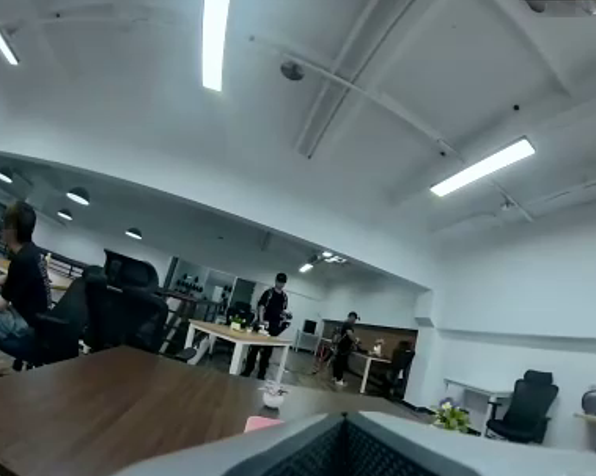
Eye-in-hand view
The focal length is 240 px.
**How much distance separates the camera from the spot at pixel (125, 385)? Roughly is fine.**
Maybe 0.5 m.

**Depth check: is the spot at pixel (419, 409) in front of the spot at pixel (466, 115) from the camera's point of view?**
no

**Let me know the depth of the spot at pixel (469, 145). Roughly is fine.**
Roughly 2.3 m from the viewpoint.

